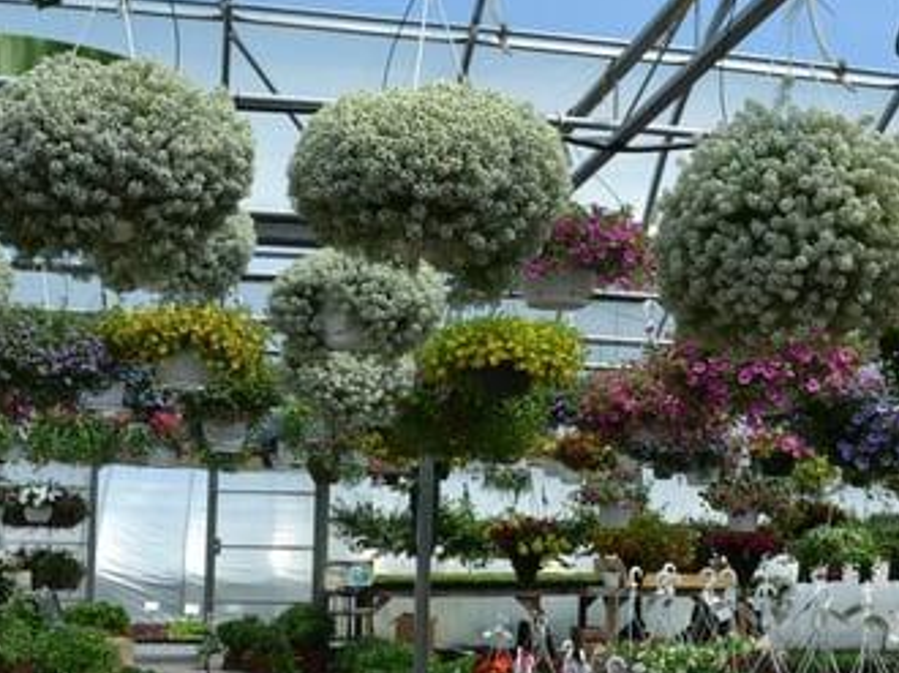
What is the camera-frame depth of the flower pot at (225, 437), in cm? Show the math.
Edges: (202, 432), (250, 432)
True size across the line of sight ≈ 29.1 cm
Size in pixels = 250 - 202 = 48 px
Focal length ≈ 1550 px
Distance = focal length * true size / size in pixels = 1550 * 29.1 / 48 = 939.7 cm
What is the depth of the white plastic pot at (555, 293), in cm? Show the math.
Edges: (522, 288), (598, 288)
True size across the line of sight ≈ 23.9 cm
Size in pixels = 598 - 522 = 76 px
Distance = focal length * true size / size in pixels = 1550 * 23.9 / 76 = 487.4 cm
